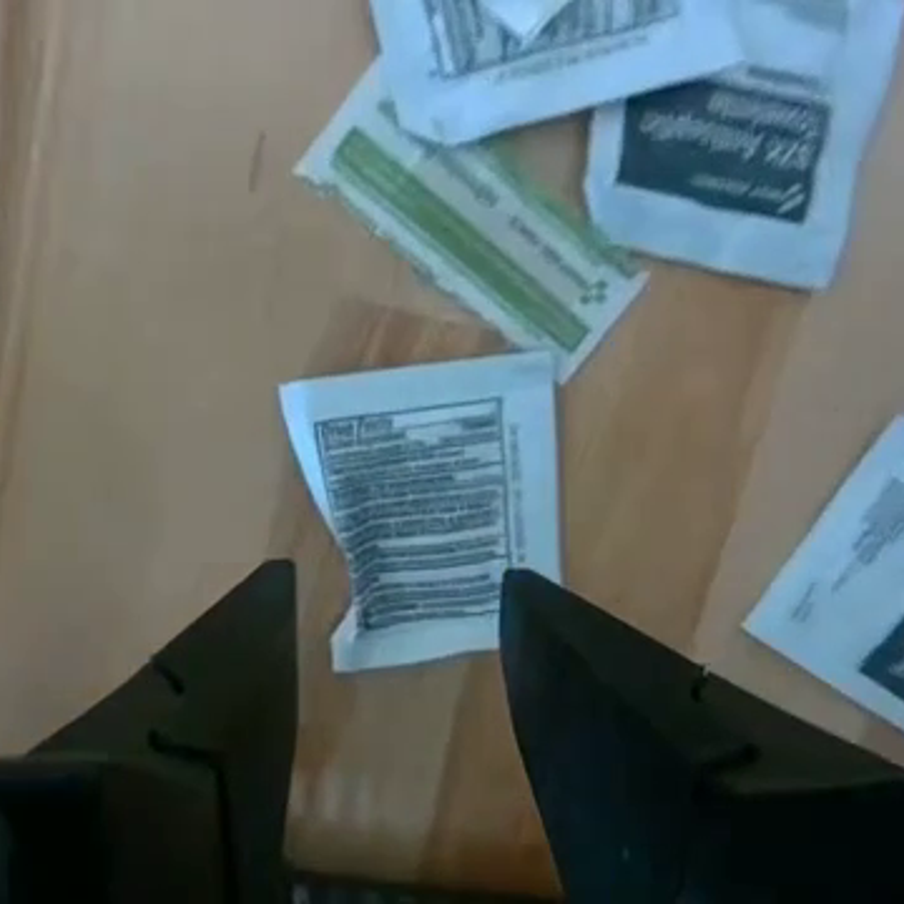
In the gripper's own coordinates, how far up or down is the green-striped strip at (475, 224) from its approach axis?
up by 4.5 cm

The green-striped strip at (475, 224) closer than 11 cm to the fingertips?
yep

